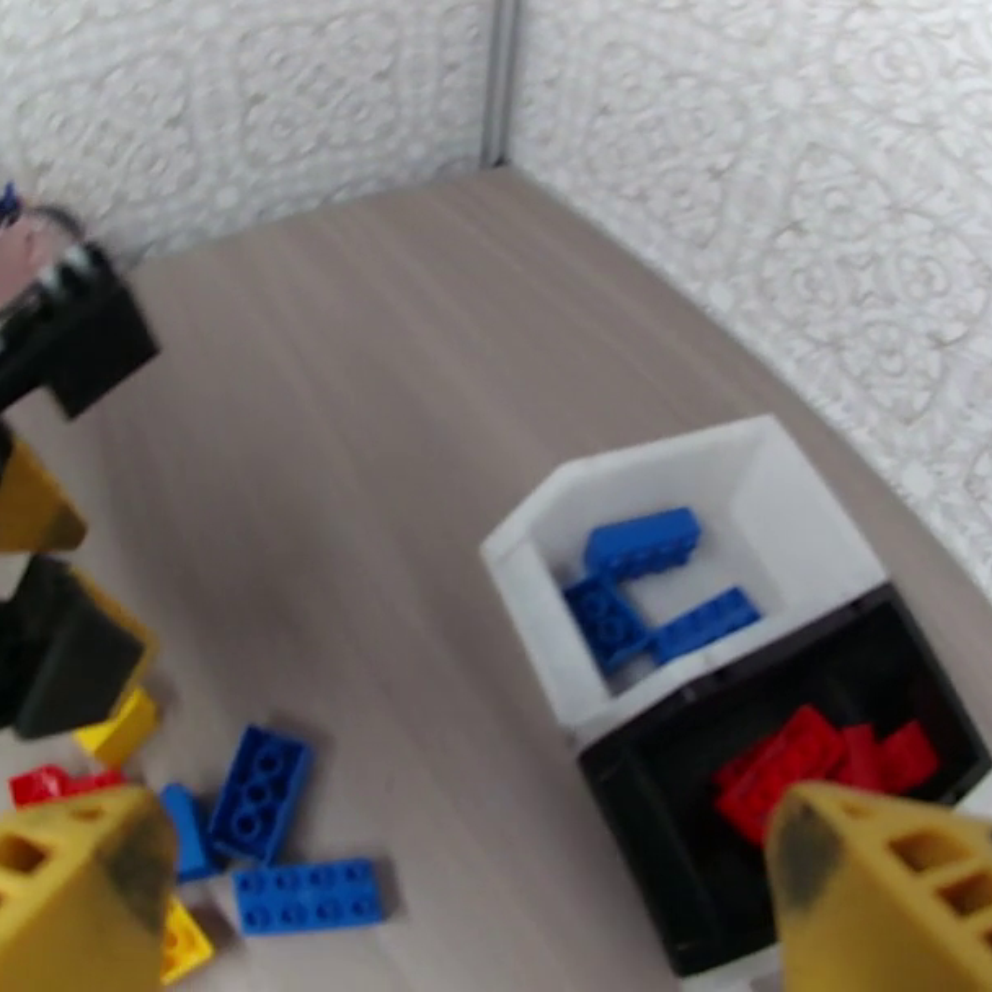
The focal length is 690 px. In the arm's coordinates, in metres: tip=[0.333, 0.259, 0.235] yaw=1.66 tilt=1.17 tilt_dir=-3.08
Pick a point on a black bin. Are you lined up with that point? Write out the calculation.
Black bin: pixel (650, 801)
Going straight down, the gripper lands at: (449, 930)
Error right in the picture: about 0.083 m
Error up in the picture: about 0.053 m
Picture right, in the arm's axes = (cos(yaw), sin(yaw)) = (cos(1.66), sin(1.66)) = (-0.089, 0.996)
Picture up, in the arm's axes = (-sin(yaw), cos(yaw)) = (-0.996, -0.089)
Move = error right * picture right + error up * picture up = 0.083 * (-0.089, 0.996) + 0.053 * (-0.996, -0.089) = (-0.060, 0.078) m
Goal = tip + move = (0.333, 0.259) + (-0.060, 0.078) = (0.273, 0.337) m
Length of the move = sqrt((-0.060)^2 + 0.078^2) = 0.098 m
Lined up (within 0.02 m)? 0.098 >= 0.02, so no
